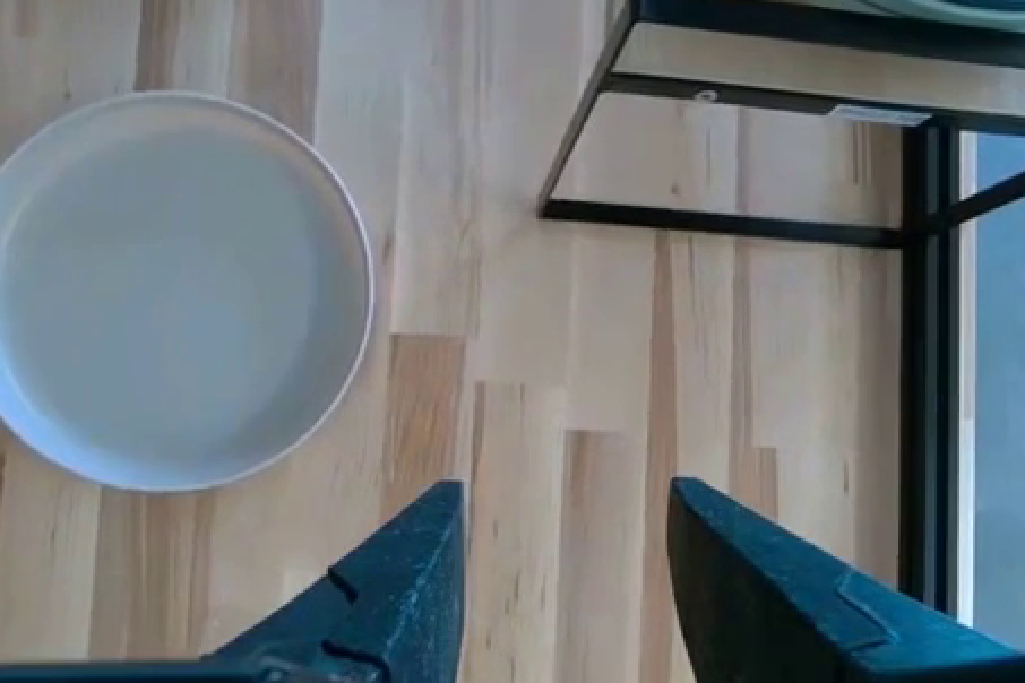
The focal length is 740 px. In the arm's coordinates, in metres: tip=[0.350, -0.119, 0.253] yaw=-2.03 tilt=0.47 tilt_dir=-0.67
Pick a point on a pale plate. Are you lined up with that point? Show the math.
Pale plate: pixel (164, 267)
Where the gripper would land: (466, 476)
Gap right in the picture ≈ -0.149 m
Gap up in the picture ≈ 0.100 m
Picture right, in the arm's axes = (cos(yaw), sin(yaw)) = (cos(-2.03), sin(-2.03)) = (-0.443, -0.896)
Picture up, in the arm's axes = (-sin(yaw), cos(yaw)) = (0.896, -0.443)
Move = gap right × picture right + gap up × picture up = -0.149 × (-0.443, -0.896) + 0.100 × (0.896, -0.443) = (0.156, 0.089) m
Goal = tip + move = (0.350, -0.119) + (0.156, 0.089) = (0.506, -0.030) m
Length of the move = √(0.156² + 0.089²) = 0.180 m
Lined up (within 0.02 m)? 0.180 ≥ 0.02, so no
